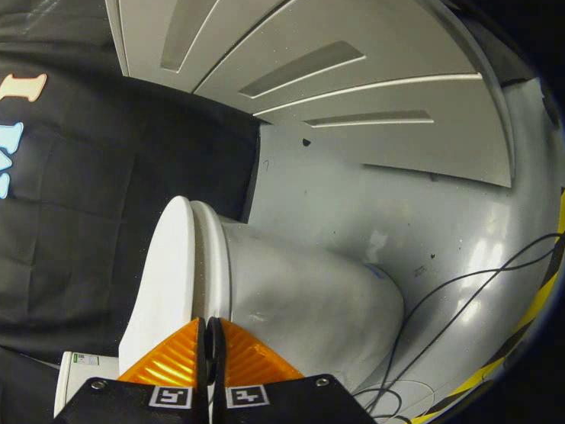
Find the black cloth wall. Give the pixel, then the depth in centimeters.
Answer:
[71,236], 72.8 centimeters

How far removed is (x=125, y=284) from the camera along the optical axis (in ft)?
2.85

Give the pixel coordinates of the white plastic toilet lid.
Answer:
[162, 274]

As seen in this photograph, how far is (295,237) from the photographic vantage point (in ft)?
2.77

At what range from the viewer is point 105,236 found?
81.8 cm

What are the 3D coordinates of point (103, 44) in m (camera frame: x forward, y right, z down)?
(0.613, -0.666, -0.841)

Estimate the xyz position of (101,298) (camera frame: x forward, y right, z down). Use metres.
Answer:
(0.803, -0.745, 0.441)

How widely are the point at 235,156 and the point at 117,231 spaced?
2.194 feet

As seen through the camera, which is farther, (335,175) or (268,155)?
(268,155)

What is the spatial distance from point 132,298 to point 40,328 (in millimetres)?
524

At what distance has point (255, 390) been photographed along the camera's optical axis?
69 millimetres

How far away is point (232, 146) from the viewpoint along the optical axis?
114.5 cm

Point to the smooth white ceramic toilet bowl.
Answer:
(315,304)

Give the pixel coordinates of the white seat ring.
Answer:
(212, 258)

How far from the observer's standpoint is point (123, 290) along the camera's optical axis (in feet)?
2.83

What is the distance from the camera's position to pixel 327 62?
196 mm

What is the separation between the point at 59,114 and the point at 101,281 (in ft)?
2.86

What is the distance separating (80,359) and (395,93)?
75.2 centimetres

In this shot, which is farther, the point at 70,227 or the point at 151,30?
the point at 70,227

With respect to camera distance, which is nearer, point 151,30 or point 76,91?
point 151,30

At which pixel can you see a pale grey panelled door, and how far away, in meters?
(322, 59), 0.193 meters

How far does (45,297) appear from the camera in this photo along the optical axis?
63.9cm

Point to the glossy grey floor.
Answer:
(399, 213)
